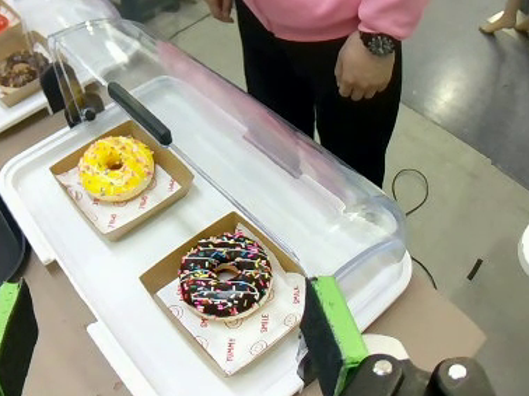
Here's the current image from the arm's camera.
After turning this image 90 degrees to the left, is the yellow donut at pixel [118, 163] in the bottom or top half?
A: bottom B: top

A: bottom

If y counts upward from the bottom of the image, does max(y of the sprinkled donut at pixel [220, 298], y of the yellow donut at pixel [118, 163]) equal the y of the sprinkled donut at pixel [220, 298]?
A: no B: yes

A: no

